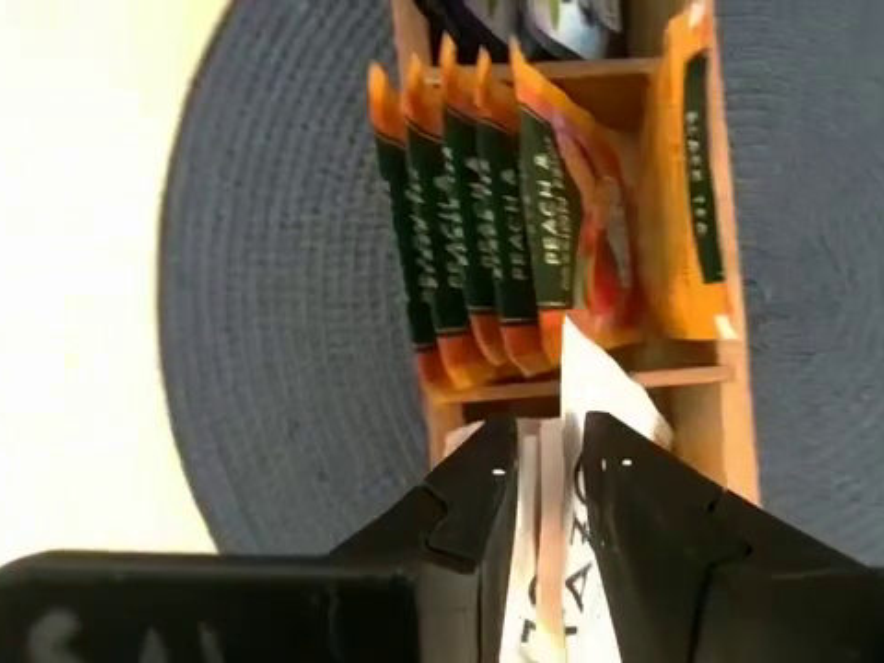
**Question:** Relative to the sixth at (695, 194), is the camera's pointing error a rightward one?
**Answer:** No

**Question:** In the camera's image, would moving the sixth at (695, 194) straight to the left head it toward the orange peach sachets at (487, 231)?
**Answer:** Yes

